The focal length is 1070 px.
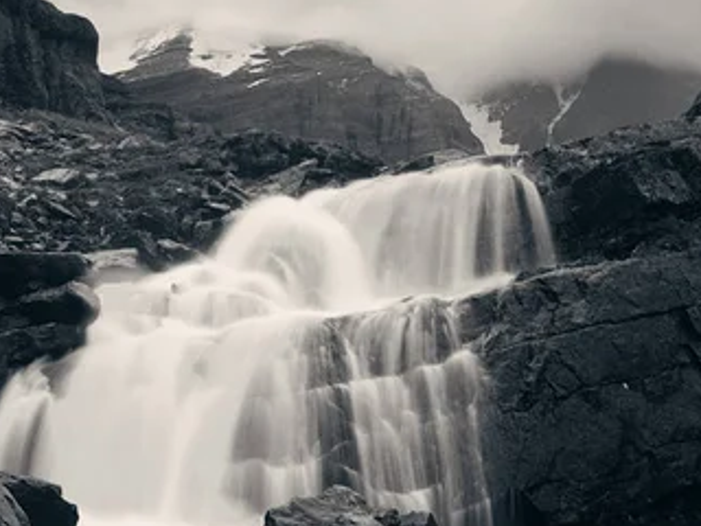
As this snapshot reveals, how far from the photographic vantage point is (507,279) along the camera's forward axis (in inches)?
1508

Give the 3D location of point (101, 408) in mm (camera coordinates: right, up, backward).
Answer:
(-7328, -4298, -31142)

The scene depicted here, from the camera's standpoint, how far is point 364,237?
4332 cm

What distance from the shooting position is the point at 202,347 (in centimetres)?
3313

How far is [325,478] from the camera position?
27.5m

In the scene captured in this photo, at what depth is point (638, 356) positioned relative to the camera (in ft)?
95.5

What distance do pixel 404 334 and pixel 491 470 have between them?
5.00 m

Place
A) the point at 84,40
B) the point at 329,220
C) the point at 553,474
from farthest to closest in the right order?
the point at 84,40
the point at 329,220
the point at 553,474

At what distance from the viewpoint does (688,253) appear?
1239 inches

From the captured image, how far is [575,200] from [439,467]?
45.9 feet

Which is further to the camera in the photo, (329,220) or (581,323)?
(329,220)

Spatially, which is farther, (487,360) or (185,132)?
(185,132)

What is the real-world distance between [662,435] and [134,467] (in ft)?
45.9

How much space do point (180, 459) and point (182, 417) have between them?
163 cm

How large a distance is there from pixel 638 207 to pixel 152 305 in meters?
16.7

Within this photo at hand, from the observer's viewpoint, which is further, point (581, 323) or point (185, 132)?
point (185, 132)

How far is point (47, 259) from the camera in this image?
36.4m

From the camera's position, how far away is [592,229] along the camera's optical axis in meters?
37.7

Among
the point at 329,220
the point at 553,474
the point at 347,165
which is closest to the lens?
the point at 553,474

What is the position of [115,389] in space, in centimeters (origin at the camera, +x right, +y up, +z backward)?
(-709, -380, -3183)

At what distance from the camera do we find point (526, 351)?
1152 inches

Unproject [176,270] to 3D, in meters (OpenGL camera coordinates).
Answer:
(-6.85, -0.31, -41.61)

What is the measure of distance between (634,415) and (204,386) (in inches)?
472
